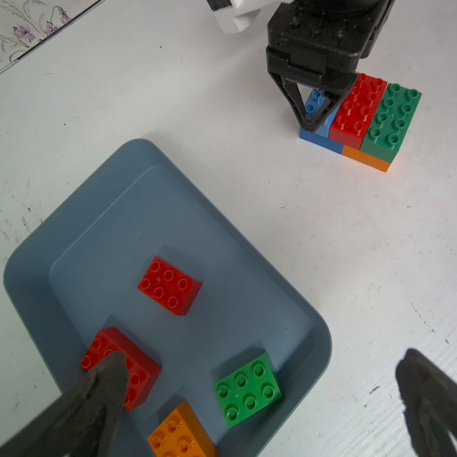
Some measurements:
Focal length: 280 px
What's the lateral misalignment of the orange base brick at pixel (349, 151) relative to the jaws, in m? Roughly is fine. 0.08 meters right.
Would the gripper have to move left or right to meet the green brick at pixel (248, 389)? Left.
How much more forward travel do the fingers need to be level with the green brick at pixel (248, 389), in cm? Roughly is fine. 7 centimeters.
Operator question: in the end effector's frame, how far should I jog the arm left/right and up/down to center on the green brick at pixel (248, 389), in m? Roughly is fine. 0.01 meters left, then 0.13 meters down.
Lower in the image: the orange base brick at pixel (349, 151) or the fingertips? The fingertips.
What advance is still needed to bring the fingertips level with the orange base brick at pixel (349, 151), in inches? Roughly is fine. 8 inches.
